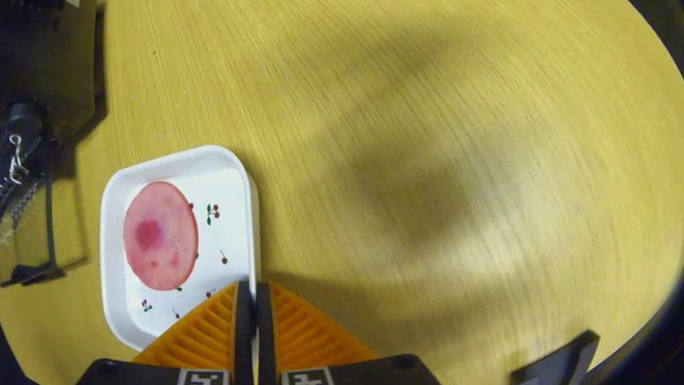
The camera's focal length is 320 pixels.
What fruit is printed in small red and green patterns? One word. Cherries
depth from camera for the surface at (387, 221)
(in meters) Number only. 0.156
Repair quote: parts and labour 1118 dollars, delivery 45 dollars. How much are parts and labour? Parts and labour cost 1118 dollars.
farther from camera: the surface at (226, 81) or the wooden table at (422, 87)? surface at (226, 81)
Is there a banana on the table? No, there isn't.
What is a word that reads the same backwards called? A word that reads the same backwards is called a palindrome.
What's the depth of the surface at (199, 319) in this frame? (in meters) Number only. 0.105
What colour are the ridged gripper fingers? The ridged gripper fingers are orange.
